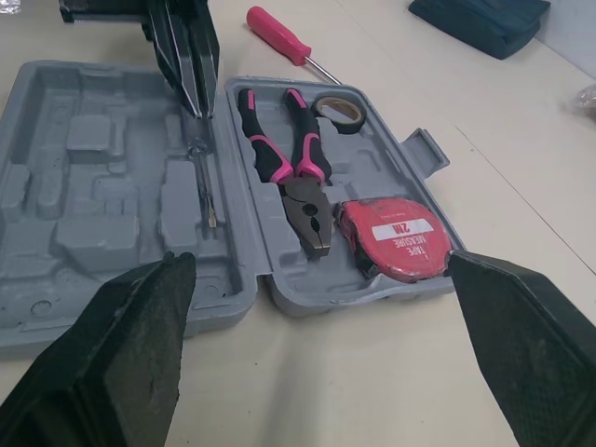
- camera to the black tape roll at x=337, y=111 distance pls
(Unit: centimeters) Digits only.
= 30.1
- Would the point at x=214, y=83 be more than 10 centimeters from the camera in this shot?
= Yes
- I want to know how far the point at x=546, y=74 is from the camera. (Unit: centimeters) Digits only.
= 53.1
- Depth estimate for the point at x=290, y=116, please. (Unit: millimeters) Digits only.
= 280
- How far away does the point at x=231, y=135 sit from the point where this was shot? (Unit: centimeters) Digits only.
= 23.3
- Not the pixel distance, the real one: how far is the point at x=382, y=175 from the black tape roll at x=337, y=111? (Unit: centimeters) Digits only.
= 7.7
